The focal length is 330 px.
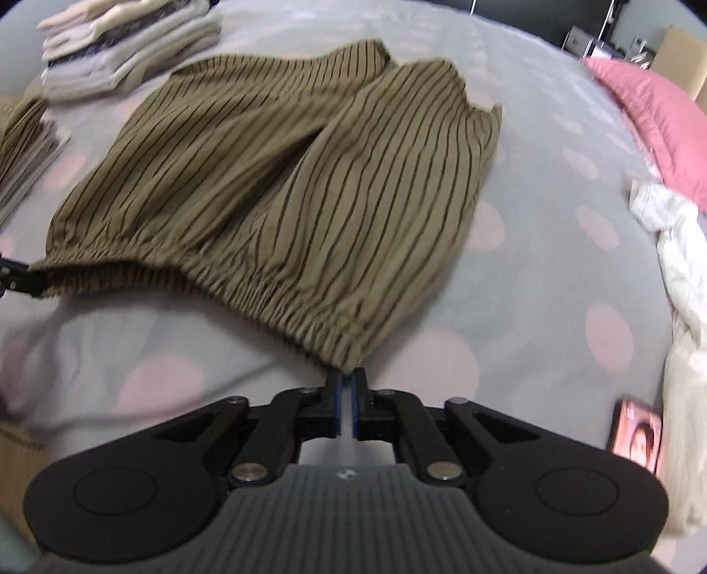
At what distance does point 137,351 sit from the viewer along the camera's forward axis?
204 mm

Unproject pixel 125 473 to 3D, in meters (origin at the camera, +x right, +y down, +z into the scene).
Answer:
(-0.044, 0.034, 0.047)

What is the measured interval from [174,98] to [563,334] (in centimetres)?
45.2

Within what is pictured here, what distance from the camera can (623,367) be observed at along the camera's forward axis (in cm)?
23.5

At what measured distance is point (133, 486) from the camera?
44mm

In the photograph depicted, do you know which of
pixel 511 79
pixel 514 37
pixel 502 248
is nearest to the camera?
pixel 502 248

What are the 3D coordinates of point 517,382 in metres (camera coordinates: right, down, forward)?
(0.123, 0.061, 0.221)

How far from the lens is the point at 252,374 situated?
0.629ft

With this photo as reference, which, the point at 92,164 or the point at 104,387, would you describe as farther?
the point at 92,164

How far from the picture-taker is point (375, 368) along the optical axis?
21.7 centimetres

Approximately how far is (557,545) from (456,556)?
17mm

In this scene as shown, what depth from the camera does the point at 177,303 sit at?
8.55 inches

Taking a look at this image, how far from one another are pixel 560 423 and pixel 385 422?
0.198 metres

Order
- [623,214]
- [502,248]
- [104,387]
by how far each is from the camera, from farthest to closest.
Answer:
[623,214], [502,248], [104,387]

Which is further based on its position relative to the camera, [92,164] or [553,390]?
[92,164]

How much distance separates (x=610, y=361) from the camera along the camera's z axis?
237 mm

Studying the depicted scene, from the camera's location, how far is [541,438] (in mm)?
65

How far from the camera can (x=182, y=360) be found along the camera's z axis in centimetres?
20.5

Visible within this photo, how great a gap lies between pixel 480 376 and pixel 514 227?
165mm

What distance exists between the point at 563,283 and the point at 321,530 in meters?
0.314

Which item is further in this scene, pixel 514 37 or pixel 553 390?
pixel 514 37

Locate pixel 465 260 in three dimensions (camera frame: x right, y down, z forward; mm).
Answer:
(95, -34, 270)

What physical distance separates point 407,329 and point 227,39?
746mm
